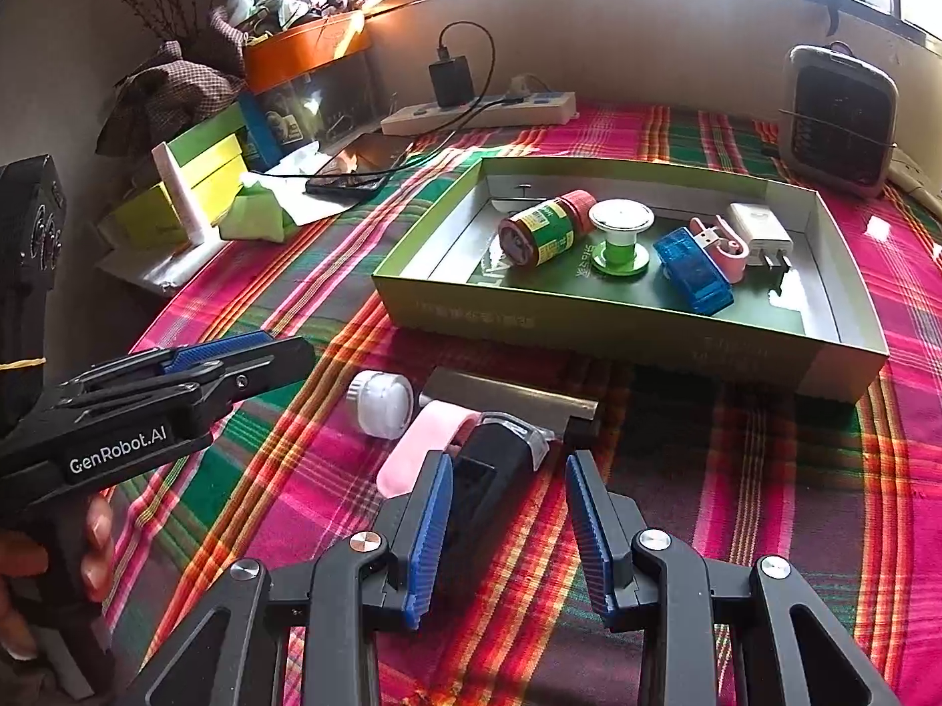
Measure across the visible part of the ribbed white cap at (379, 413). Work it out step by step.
Real span ≈ 2.7 cm
Edge pixels: (376, 437), (385, 372)
Apparent span = sqrt((385 - 376)^2 + (437 - 372)^2) = 66 px
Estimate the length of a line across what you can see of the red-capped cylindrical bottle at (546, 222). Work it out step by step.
Real span ≈ 3.0 cm
Edge pixels: (538, 204), (561, 253)
Apparent span = sqrt((561 - 538)^2 + (253 - 204)^2) = 54 px
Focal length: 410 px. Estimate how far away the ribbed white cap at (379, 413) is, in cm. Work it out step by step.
Depth = focal length * real span / apparent span = 410 * 2.7 / 66 = 16.8 cm
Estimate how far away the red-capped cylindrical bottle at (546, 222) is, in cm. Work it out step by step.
Depth = focal length * real span / apparent span = 410 * 3.0 / 54 = 22.8 cm
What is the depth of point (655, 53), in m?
0.398
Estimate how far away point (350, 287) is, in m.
0.254
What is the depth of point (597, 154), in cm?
34.2
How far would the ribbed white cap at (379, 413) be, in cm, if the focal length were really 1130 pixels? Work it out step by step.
Depth = focal length * real span / apparent span = 1130 * 2.7 / 66 = 46.2 cm
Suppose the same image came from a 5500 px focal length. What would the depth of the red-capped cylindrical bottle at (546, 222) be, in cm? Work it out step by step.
Depth = focal length * real span / apparent span = 5500 * 3.0 / 54 = 305.6 cm
